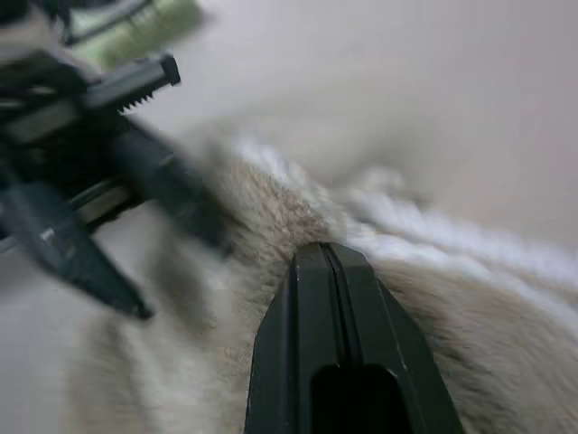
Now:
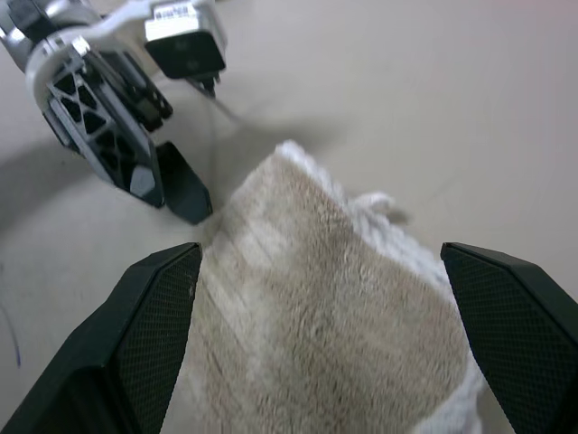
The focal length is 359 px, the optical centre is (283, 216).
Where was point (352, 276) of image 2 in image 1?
hidden
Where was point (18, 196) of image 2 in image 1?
out of view
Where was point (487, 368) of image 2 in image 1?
on the gripper
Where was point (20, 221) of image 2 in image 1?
out of view
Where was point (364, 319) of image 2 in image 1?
hidden
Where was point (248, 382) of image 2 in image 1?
out of view
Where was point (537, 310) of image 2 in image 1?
on the gripper
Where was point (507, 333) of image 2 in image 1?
on the gripper
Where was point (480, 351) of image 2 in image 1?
on the gripper
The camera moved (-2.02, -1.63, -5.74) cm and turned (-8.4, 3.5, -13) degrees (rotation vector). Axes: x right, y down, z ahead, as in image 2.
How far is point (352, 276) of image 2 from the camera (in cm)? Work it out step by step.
In image 1: hidden, so can't triangulate
Depth ≈ 18.6 cm
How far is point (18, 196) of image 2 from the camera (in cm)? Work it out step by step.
In image 1: out of view, so can't triangulate
Depth ≈ 25.8 cm
